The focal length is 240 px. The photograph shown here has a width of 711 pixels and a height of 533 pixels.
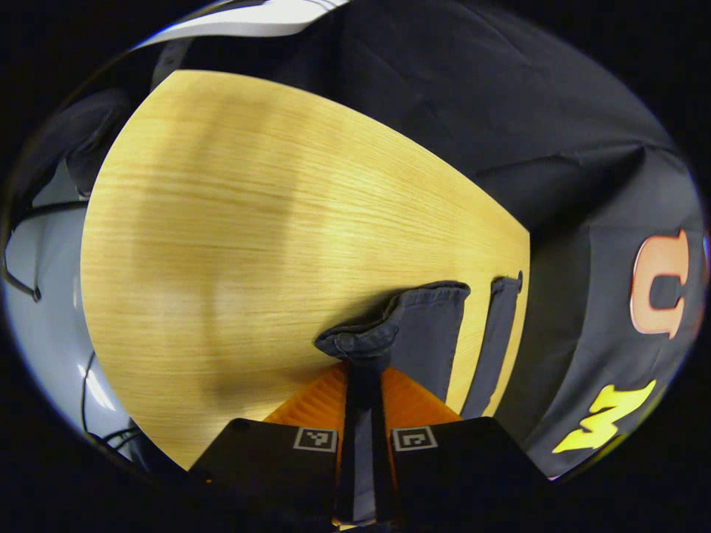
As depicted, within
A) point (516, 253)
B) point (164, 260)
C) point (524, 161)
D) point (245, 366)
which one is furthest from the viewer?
point (524, 161)

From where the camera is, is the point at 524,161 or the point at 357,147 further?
the point at 524,161

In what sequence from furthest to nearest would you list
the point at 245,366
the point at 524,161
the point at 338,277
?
the point at 524,161
the point at 338,277
the point at 245,366

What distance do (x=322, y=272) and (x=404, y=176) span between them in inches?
4.25

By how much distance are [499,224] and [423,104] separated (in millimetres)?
425

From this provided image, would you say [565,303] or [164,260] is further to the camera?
[565,303]

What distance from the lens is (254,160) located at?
3.99 inches

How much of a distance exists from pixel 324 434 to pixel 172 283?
0.092 meters

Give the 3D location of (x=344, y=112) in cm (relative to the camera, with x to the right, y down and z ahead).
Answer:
(-0.8, -12.0, 13.0)

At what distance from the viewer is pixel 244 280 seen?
0.104m

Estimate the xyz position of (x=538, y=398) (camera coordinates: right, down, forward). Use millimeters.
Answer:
(521, 428, 420)

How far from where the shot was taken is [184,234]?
8.4 centimetres

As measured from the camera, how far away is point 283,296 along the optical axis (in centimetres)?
11.7

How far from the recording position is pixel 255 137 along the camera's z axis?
9.9cm

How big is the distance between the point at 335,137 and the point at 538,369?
2.419 feet

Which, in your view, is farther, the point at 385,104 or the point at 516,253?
the point at 385,104

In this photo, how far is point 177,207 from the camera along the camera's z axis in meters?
0.081

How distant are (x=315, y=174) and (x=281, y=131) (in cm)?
3.6

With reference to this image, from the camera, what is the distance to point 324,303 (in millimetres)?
133

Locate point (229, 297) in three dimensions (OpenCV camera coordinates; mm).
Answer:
(-59, 16, 99)

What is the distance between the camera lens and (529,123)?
0.356 metres

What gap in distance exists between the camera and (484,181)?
25.06 inches

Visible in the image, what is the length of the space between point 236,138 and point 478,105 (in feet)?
1.945
